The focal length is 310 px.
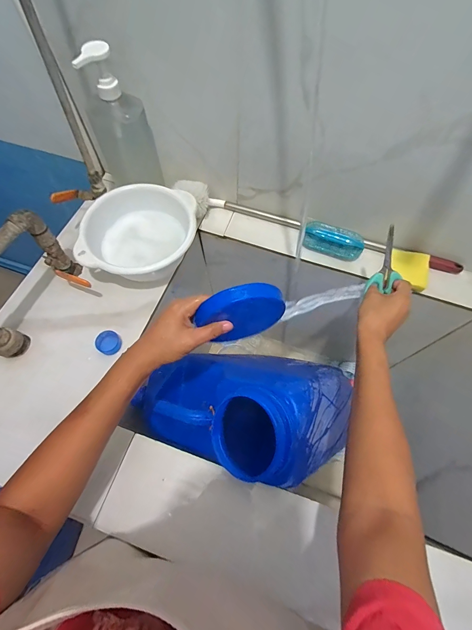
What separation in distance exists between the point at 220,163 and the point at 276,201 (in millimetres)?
131

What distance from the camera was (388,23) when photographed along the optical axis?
368mm

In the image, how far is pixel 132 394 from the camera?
36.7 cm

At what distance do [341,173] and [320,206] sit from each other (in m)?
0.073

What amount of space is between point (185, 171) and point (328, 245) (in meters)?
0.324

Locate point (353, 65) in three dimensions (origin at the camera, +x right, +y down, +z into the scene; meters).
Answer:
(0.157, -0.331, 0.411)

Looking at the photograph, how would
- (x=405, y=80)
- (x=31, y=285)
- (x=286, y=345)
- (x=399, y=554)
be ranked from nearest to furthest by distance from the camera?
(x=399, y=554), (x=405, y=80), (x=31, y=285), (x=286, y=345)

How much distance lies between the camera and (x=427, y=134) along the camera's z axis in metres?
0.438

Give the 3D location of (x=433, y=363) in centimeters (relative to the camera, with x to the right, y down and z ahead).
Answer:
(46.2, 11.4, 72.1)

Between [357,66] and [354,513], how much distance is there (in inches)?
21.19

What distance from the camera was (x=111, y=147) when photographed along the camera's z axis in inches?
23.18

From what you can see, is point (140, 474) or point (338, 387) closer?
point (140, 474)

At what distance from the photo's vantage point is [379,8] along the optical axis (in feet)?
1.185

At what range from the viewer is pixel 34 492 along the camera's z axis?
313 mm

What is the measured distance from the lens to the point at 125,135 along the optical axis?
538 mm

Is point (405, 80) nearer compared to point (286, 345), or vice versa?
point (405, 80)

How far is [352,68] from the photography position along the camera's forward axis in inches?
16.28

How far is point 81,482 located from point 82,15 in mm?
649

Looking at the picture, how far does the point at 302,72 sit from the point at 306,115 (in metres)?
0.060

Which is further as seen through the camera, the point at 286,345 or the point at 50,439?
the point at 286,345

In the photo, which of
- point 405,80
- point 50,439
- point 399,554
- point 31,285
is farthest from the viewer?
point 31,285

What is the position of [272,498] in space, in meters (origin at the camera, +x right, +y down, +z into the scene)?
(0.055, 0.272, 0.457)

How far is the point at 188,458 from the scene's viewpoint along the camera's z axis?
0.465 meters
